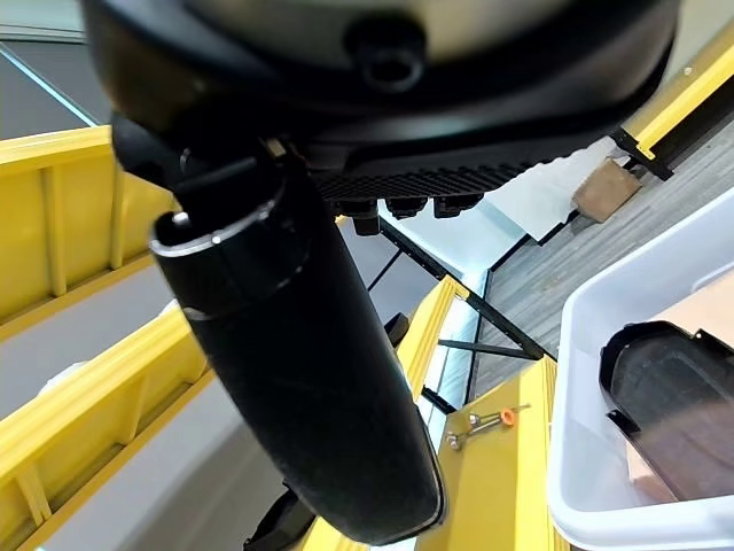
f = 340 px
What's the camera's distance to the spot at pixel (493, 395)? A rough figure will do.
1.08 m
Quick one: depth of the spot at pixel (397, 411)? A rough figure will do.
0.08 m
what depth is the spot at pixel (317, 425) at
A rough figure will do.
0.07 m
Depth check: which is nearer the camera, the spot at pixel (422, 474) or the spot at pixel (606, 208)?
the spot at pixel (422, 474)
